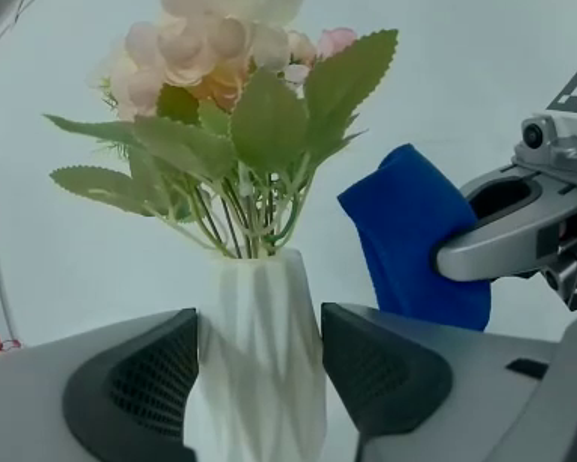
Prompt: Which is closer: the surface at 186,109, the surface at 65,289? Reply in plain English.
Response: The surface at 186,109 is nearer the lens.

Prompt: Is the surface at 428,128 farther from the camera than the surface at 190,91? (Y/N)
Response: Y.

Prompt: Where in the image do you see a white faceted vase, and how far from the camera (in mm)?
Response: 256,393, 90 mm

